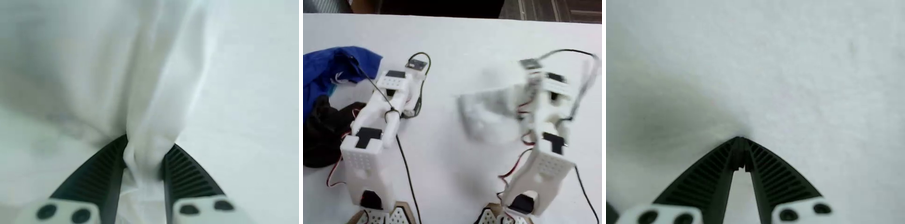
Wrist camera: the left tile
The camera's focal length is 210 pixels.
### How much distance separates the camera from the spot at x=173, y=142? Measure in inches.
4.9 in

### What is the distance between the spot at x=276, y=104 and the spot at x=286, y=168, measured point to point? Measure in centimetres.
4.8 cm

